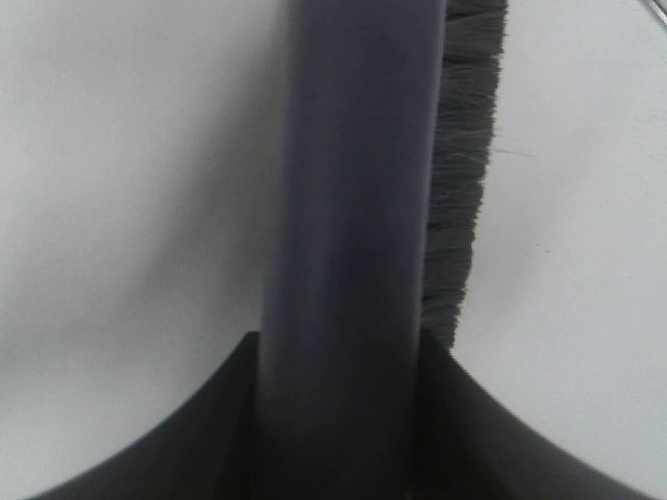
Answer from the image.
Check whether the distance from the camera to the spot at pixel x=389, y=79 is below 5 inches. yes
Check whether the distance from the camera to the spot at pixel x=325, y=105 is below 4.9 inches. yes
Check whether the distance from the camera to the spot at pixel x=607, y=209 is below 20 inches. yes
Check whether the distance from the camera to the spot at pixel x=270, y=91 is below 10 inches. yes
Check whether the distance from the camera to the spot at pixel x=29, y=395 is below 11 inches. yes
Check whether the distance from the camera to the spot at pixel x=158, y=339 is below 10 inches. yes
